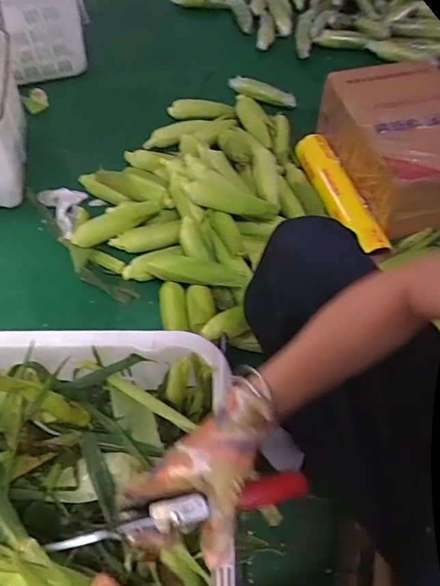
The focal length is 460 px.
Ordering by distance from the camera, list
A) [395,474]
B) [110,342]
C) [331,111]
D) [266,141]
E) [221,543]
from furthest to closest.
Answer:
[266,141] → [331,111] → [395,474] → [110,342] → [221,543]

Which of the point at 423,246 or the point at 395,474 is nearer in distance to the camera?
the point at 395,474

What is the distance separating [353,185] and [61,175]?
905mm

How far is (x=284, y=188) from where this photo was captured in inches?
48.08

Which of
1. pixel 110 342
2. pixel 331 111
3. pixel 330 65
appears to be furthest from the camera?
pixel 330 65

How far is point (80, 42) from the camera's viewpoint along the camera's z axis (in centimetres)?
156.0

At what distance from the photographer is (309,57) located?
159.4 centimetres

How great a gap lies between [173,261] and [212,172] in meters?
0.263

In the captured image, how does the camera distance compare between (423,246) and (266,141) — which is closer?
(423,246)

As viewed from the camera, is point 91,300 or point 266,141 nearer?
point 91,300

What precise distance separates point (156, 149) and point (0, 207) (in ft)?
1.498

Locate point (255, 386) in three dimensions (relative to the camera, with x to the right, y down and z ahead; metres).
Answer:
(0.032, 0.083, 0.409)

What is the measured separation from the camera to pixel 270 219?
1.105m

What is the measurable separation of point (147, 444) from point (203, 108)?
3.646 ft

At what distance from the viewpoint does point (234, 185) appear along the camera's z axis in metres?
1.126

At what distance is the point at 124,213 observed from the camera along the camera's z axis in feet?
3.649

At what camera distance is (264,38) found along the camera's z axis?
166.7cm

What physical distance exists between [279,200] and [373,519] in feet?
2.503

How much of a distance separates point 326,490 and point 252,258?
0.535 meters

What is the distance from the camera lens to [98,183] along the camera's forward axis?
48.56 inches

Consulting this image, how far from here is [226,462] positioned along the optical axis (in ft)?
1.172

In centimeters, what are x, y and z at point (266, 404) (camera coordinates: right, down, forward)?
(4.0, 9.5, 39.4)

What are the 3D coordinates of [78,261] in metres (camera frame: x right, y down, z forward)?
(-0.351, -0.079, 1.151)
